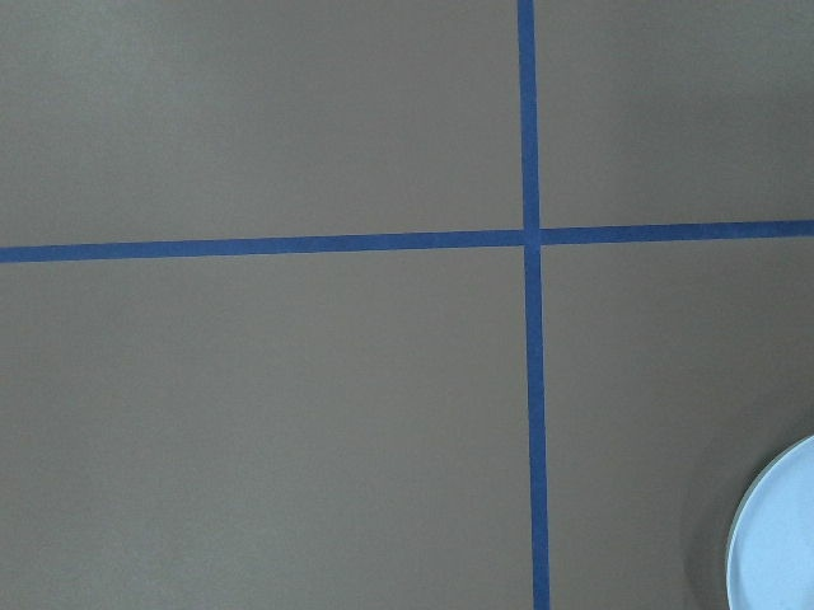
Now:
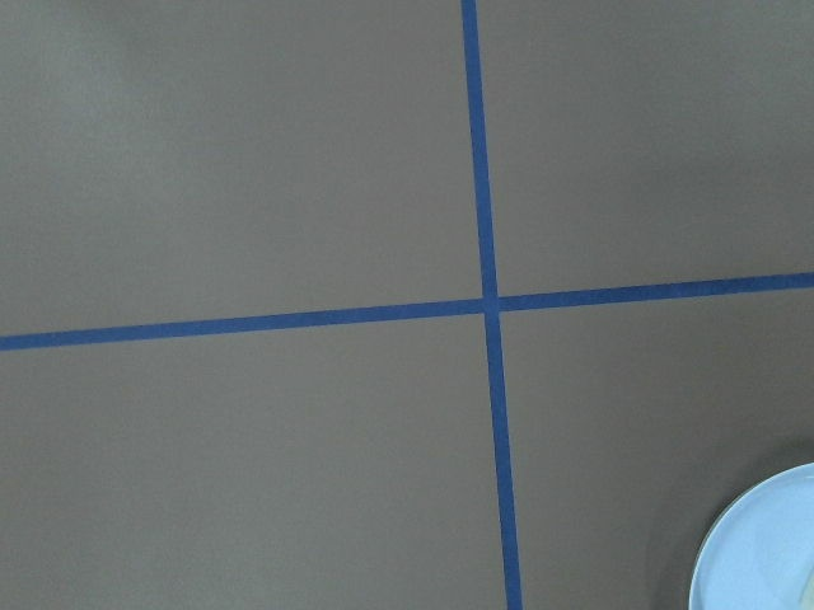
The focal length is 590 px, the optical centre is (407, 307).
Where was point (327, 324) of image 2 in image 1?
[353, 251]
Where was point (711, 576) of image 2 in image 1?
[750, 532]
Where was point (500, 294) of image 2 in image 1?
[542, 226]
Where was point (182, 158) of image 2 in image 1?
[201, 61]
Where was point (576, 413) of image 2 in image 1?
[617, 357]
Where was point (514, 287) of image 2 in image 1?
[558, 219]
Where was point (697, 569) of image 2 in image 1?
[738, 524]
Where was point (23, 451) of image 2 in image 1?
[18, 374]
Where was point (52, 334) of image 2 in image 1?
[53, 249]
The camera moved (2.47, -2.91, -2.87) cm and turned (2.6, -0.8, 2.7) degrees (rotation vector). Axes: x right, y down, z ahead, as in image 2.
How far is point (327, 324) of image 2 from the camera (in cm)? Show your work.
Same point in image 1: (353, 251)
Lens distortion: small
Without the rotation = (353, 251) rotated by (-2.6, 0.8, -2.7) degrees = (360, 280)
Disparity in y = 280 - 324 = -44 px
Pixels from centre = 280 - 307 = -27 px
Depth = (focal length · move down - pixels from centre · move ahead) / disparity = (590 · (-2.91) - (-27) · (-2.87)) / (-44) = (-1716.9 - 77.49) / (-44) = -1794.39 / (-44) = 40.8 cm
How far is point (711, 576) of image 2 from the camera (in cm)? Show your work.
Same point in image 1: (750, 532)
Lens distortion: small
Without the rotation = (750, 532) rotated by (-2.6, 0.8, -2.7) degrees = (779, 548)
Disparity in x = 779 - 711 = 68 px
Pixels from centre = 779 - 407 = 372 px
Depth = (focal length · move right - pixels from centre · move ahead) / disparity = (590 · 2.47 - 372 · (-2.87)) / 68 = (1457.3 - (-1067.64)) / 68 = 2524.94 / 68 = 37.1 cm
